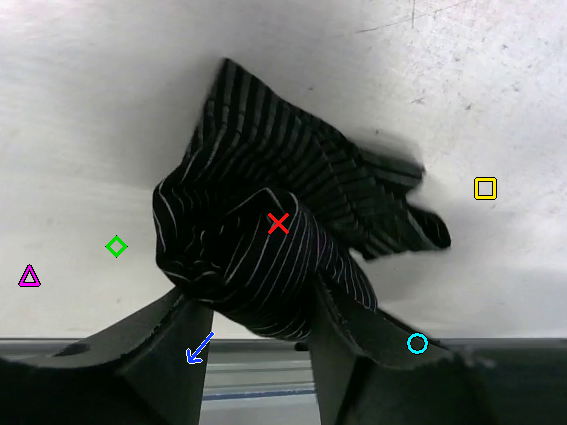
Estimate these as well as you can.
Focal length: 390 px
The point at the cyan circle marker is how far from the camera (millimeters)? 78 millimetres.
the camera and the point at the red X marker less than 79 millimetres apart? No.
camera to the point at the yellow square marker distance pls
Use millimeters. 207 millimetres.
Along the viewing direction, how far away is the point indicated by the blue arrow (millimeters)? 104 millimetres.
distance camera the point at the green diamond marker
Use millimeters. 181 millimetres.
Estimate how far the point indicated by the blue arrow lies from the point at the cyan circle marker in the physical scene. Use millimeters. 60 millimetres.
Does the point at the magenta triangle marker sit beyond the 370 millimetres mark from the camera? No.
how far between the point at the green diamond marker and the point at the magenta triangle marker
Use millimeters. 45 millimetres.
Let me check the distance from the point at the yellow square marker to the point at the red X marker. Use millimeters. 136 millimetres.
